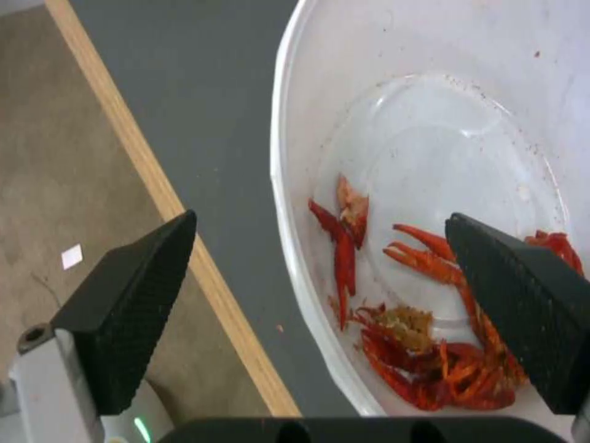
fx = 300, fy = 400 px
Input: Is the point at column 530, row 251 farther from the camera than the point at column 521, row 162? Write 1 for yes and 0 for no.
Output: 0
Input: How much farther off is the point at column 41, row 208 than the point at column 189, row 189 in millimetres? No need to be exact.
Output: It's 793 mm deeper.
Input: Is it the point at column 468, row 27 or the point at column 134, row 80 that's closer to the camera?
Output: The point at column 468, row 27.
